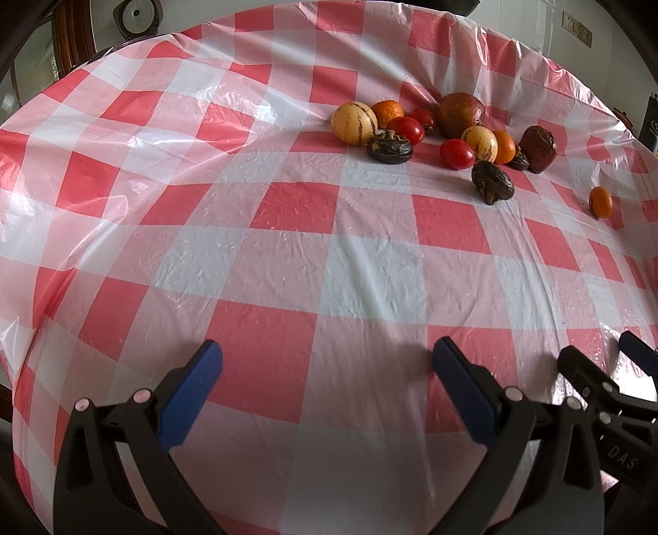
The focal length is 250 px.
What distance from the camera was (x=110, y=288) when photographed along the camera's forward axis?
5.34 inches

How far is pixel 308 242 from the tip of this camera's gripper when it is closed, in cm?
6.0

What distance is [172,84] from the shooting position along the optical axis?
177 millimetres

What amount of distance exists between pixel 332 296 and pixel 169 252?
0.119 m

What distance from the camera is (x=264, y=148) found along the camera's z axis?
23.7 cm

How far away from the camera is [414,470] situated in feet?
0.261

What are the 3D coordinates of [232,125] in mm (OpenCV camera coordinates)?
(-103, -157, 227)

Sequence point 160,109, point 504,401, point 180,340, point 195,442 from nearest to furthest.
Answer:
point 504,401
point 195,442
point 180,340
point 160,109

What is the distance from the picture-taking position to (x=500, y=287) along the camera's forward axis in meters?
0.135

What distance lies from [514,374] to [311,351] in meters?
0.111

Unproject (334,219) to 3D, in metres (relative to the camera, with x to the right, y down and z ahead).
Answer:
(0.005, -0.034, 0.168)

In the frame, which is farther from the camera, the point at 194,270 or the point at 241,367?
the point at 194,270

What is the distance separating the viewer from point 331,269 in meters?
0.144

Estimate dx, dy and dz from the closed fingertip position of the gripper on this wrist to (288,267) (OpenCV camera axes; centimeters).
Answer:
(-2.3, -3.7, 1.4)

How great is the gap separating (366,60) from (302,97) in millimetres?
96

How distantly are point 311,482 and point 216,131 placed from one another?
0.962 feet

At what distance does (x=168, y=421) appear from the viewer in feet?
0.187

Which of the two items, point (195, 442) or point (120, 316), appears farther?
point (120, 316)

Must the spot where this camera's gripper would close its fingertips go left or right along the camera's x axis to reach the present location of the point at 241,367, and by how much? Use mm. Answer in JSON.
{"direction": "left", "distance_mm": 41}

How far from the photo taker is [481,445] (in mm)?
82

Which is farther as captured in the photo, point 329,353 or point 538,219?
point 538,219

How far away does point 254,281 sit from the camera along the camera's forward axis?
0.457 feet

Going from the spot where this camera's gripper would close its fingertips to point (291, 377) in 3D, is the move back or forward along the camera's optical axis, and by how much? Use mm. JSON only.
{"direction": "back", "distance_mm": 22}

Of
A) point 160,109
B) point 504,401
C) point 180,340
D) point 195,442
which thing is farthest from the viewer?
point 160,109

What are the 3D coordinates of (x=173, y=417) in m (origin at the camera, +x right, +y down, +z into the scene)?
(-0.050, 0.048, 0.061)

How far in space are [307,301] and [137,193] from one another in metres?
0.202

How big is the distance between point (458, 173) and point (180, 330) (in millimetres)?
264
